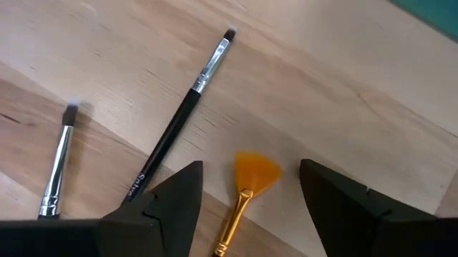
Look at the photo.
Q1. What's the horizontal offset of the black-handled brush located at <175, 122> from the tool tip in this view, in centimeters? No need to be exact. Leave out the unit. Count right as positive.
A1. -4

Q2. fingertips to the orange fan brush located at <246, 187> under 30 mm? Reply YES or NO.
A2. YES

